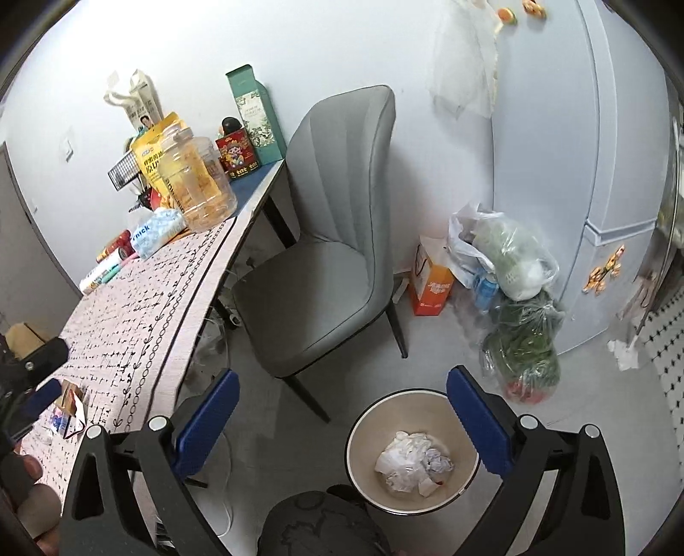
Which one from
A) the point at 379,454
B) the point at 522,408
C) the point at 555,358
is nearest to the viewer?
the point at 379,454

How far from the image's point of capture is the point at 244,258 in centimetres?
110.8

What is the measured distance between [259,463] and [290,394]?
314 millimetres

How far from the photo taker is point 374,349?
40.72 inches

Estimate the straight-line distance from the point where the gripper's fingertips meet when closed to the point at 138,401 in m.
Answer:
0.237

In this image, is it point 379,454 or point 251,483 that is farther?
point 251,483

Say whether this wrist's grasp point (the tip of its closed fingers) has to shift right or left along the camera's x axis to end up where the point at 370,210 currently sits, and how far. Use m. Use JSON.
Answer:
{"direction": "right", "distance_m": 0.053}

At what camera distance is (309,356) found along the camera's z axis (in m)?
0.590

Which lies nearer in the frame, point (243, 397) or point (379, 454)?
point (379, 454)

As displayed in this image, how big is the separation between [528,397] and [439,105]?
1003 millimetres

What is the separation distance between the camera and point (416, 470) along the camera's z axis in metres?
0.511

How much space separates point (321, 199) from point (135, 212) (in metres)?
0.541

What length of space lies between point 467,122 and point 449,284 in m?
0.614

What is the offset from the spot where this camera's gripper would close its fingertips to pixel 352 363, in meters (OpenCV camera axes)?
(0.040, 0.240, 0.886)

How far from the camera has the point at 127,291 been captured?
0.394 metres

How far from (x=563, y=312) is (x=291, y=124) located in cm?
100.2

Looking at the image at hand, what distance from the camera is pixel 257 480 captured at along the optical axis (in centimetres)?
75.4

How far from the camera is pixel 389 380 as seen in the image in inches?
36.34

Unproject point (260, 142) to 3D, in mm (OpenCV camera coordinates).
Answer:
(-257, -474, 698)

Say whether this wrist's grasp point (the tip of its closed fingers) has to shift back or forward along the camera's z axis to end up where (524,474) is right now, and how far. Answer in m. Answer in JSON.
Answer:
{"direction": "back", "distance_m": 0.087}

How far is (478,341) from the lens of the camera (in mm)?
861

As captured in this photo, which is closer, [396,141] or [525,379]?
[525,379]

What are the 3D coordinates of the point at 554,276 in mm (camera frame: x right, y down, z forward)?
(578, -47, 540)

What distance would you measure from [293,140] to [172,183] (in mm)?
466

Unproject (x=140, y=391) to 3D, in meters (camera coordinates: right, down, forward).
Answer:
(-0.215, 0.105, 0.204)

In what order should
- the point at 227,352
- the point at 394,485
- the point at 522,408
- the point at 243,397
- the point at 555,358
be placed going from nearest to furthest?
the point at 394,485 < the point at 555,358 < the point at 522,408 < the point at 243,397 < the point at 227,352

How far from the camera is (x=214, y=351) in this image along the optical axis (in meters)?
1.245
